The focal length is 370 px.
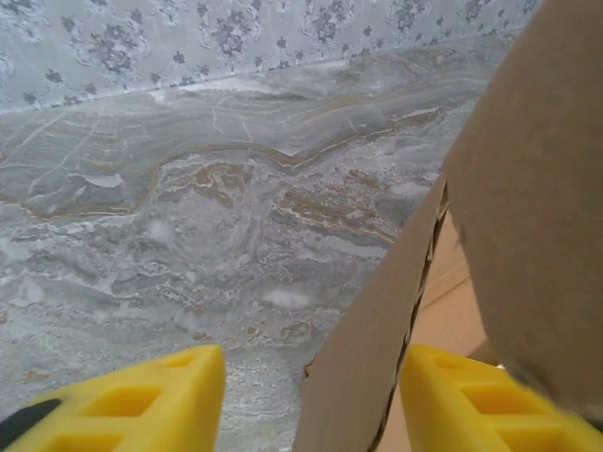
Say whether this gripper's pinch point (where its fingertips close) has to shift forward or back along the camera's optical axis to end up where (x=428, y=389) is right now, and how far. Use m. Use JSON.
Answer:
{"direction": "back", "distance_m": 0.021}

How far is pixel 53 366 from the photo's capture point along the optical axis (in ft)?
0.733

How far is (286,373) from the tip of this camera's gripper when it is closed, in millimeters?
159

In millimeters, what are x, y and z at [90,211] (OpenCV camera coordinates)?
(-167, -12, 286)

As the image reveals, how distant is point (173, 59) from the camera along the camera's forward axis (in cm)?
37.6

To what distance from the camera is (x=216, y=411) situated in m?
0.088

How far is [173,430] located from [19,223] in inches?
11.27

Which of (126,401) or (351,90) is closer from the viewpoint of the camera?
(126,401)

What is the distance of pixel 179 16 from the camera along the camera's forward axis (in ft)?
1.137

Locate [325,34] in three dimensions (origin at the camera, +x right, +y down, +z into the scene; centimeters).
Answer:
(2.3, -22.7, 43.3)

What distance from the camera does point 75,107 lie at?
13.53 inches

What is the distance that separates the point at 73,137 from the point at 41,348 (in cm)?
18.7

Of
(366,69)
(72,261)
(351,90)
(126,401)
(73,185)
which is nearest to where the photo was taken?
(126,401)

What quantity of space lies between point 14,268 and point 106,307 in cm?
7.3

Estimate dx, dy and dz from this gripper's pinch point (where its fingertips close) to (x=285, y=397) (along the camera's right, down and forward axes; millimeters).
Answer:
(-14, 73, 138)

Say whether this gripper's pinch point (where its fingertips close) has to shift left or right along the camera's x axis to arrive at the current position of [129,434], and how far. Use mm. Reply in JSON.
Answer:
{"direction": "left", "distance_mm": 28}

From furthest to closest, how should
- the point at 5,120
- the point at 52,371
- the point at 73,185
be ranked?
1. the point at 5,120
2. the point at 73,185
3. the point at 52,371

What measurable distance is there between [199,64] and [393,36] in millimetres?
256

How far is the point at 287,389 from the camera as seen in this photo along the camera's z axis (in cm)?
23.4

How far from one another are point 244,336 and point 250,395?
38mm

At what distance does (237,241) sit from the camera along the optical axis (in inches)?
11.34

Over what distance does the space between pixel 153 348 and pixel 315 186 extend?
181mm

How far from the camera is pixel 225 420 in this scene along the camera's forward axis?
0.722 ft

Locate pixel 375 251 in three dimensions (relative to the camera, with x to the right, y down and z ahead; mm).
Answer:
(56, 20, 299)

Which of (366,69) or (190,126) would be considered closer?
(190,126)

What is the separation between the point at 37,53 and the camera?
32.0 cm

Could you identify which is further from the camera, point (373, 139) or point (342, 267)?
point (373, 139)
